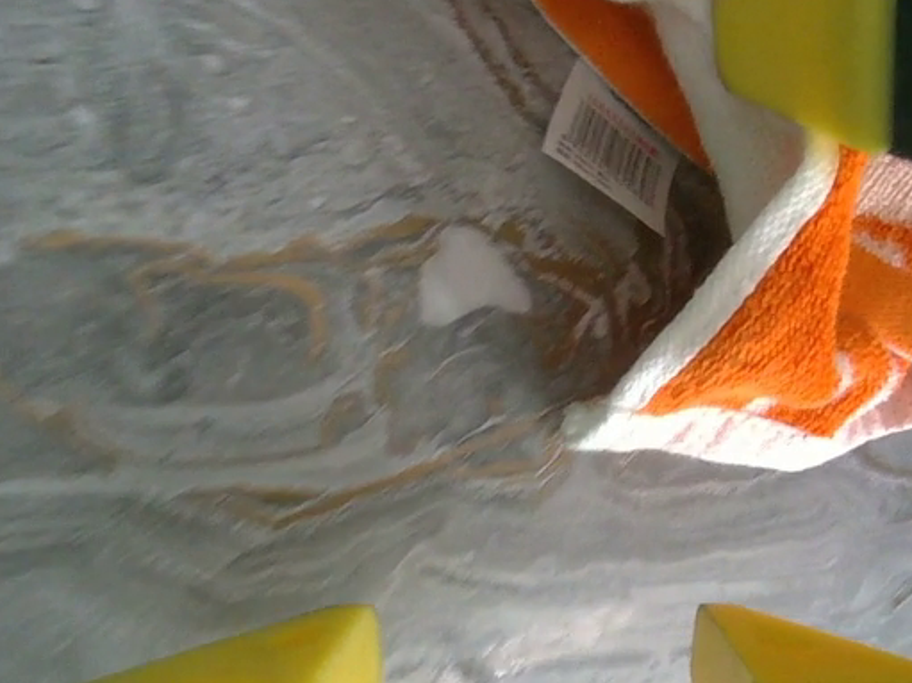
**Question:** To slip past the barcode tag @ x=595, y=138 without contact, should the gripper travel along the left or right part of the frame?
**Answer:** left

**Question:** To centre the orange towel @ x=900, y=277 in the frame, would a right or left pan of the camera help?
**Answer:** right

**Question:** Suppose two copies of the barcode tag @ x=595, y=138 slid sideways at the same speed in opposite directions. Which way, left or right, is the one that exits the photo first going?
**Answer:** right

